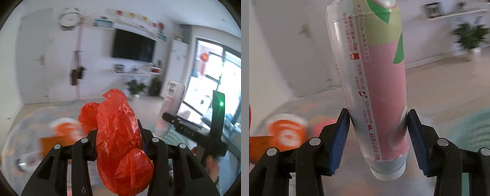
The table at <356, 194> sits 20 cm from the camera.
In this image, the depth of point <308, 81> is roughly 215 cm.
The distance from the camera to the bottle at <374, 84> comes out to 9 cm.
Point <319, 21> is at a depth of 161 cm.
The difference in camera distance, point <317, 36> minus point <447, 102>, is 53 cm.
